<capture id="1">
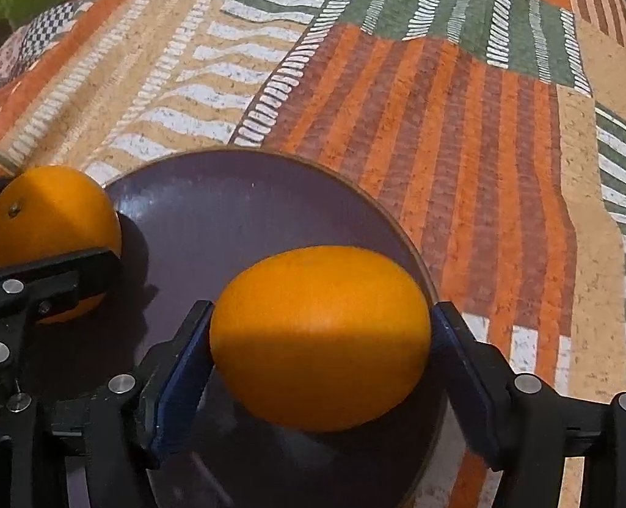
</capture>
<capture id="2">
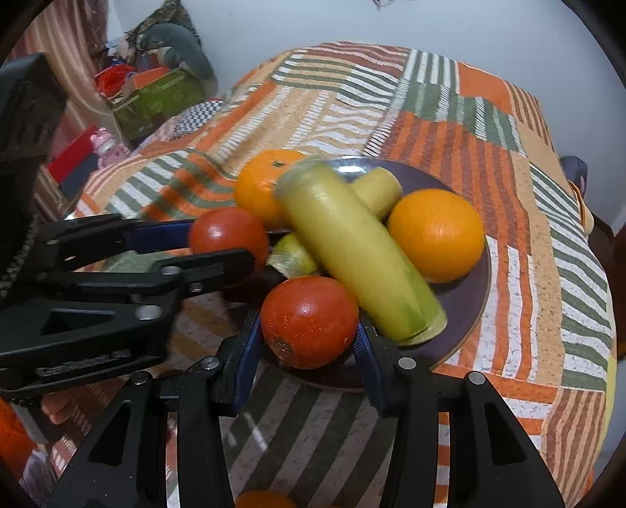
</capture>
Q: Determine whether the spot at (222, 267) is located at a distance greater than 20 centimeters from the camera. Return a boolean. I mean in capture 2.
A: false
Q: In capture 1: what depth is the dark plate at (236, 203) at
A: 17 centimeters
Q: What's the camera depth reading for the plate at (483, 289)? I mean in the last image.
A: 12 centimeters
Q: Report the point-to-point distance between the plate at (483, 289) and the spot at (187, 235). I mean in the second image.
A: 19 centimeters
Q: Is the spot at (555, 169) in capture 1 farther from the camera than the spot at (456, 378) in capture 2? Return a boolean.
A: true
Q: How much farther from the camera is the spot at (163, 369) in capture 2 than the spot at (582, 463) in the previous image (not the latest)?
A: 3 centimeters
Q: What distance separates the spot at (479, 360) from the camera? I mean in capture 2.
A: 11 centimeters
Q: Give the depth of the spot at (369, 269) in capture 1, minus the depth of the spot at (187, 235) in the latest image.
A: -4 centimeters
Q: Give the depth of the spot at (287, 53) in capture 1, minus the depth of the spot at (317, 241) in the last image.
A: 11 centimeters
